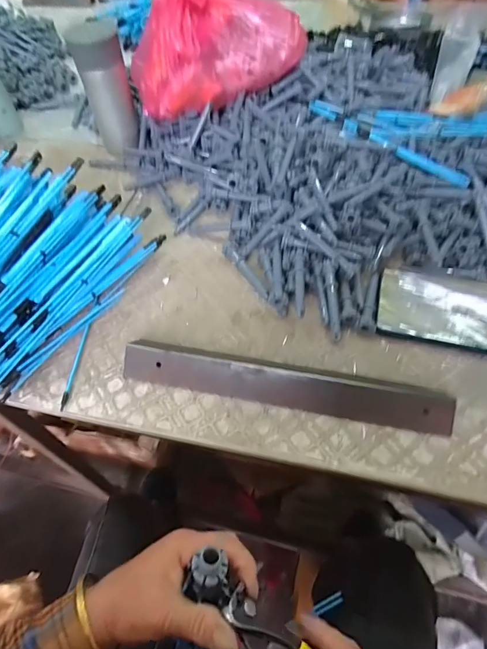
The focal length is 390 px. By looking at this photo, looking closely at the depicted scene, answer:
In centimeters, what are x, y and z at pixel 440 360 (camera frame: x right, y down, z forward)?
(20.1, 3.7, 40.1)

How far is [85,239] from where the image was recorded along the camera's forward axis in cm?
45.0

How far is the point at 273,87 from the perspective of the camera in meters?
0.611

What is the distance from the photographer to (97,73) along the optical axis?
54.7cm

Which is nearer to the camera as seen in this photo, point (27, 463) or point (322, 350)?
point (322, 350)

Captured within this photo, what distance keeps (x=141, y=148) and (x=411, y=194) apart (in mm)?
427

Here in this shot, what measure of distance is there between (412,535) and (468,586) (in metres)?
0.121

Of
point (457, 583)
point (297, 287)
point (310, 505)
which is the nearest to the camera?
point (297, 287)

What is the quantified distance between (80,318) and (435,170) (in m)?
0.479

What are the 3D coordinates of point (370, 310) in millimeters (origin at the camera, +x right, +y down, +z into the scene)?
(138, -16, 426)

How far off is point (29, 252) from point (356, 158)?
1.363 feet

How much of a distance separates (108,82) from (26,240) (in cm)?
30.5

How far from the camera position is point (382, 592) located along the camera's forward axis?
81.7cm

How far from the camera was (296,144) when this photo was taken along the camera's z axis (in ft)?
1.740

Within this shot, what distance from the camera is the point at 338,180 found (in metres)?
0.517

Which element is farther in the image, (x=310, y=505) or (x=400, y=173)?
(x=310, y=505)

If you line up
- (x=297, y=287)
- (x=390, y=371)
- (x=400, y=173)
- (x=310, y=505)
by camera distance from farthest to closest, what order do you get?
(x=310, y=505), (x=400, y=173), (x=297, y=287), (x=390, y=371)

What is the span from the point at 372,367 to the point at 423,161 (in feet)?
0.990

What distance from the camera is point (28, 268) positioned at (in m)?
0.403

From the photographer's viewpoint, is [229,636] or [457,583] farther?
[457,583]

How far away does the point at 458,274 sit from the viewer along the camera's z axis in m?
0.454

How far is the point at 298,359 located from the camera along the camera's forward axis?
41.2 centimetres

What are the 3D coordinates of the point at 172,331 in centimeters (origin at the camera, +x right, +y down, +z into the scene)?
(-8.0, 0.8, 43.8)
